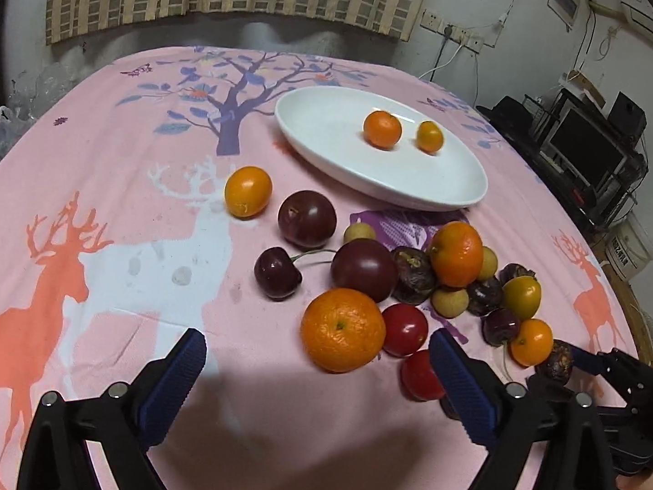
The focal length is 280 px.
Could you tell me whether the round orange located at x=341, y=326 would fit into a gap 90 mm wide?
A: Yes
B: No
A

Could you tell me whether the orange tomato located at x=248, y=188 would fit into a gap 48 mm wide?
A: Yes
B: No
A

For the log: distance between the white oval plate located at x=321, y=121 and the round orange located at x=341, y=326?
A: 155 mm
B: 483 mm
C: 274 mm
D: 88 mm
C

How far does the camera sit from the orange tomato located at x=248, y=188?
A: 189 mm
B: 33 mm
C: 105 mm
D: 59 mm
A

